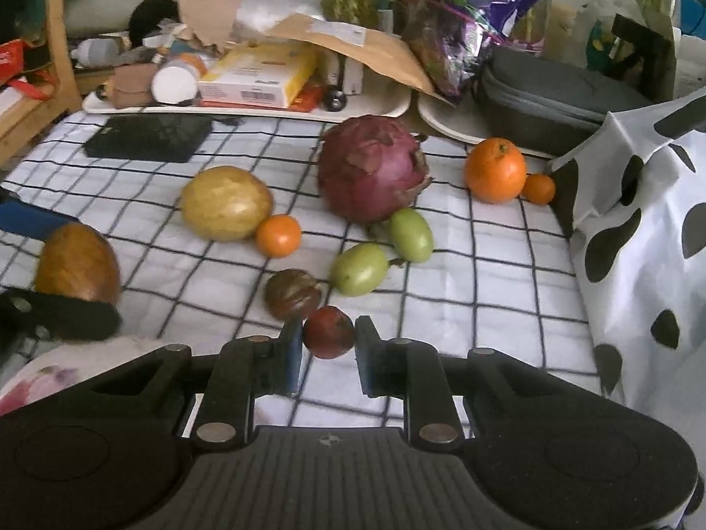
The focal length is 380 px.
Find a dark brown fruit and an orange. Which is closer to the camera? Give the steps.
Dark brown fruit: pixel (328, 331), depth ~ 13.6 cm
Orange: pixel (494, 174), depth ~ 26.7 cm
Depths: 13.6 < 26.7
Answer: dark brown fruit
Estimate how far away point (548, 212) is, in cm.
28.5
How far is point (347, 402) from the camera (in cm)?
18.7
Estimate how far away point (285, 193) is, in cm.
30.3
